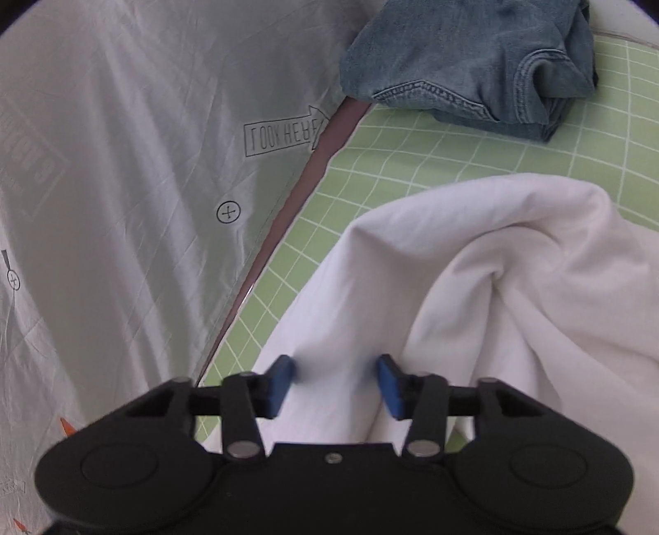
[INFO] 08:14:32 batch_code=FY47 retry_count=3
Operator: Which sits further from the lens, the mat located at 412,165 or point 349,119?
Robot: point 349,119
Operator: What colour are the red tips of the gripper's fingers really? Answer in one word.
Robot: Blue
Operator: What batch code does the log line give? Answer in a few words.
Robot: FY47
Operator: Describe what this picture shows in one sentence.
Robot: A black gripper with blue-tipped fingers is in front of a rumpled white cloth on a green surface with white grid lines, with a folded piece of blue denim behind it and a wrinkled grey sheet on the left.
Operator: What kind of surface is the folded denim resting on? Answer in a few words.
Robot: A green surface with white grid lines
